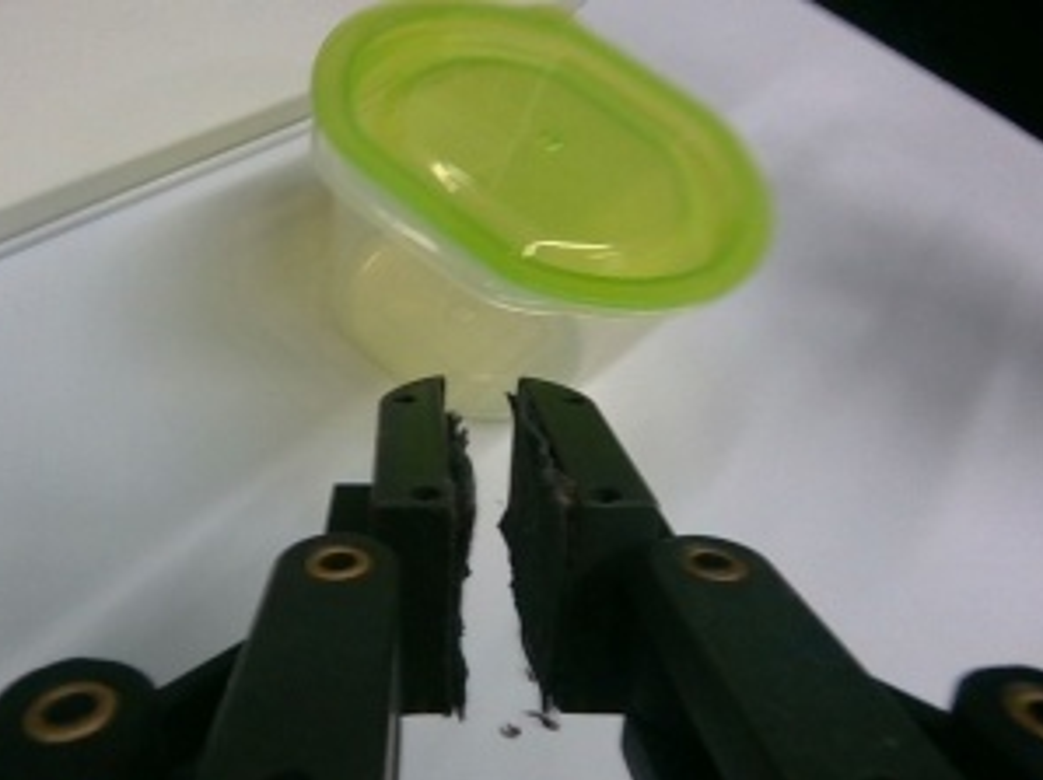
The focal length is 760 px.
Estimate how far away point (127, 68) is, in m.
0.216
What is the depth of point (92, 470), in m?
0.158
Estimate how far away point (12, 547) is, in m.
0.145
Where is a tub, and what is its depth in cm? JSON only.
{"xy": [540, 211], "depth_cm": 16.0}
